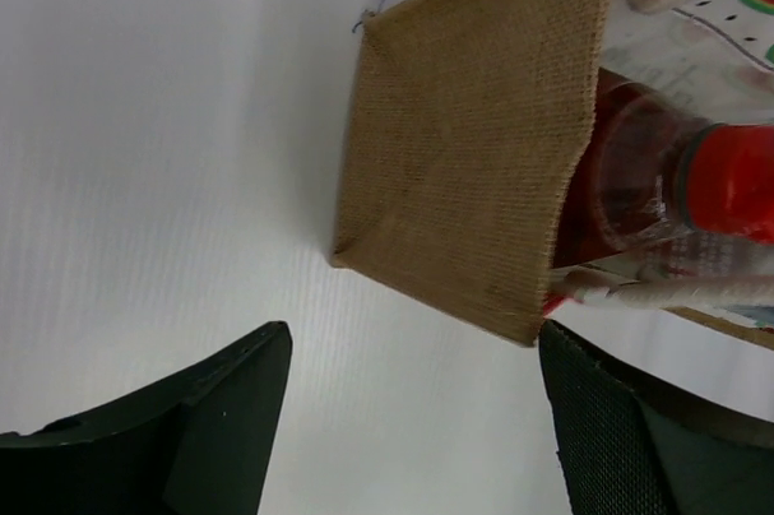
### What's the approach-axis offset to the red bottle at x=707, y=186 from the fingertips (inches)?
Looks like 1.1in.

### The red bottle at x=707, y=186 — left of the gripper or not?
No

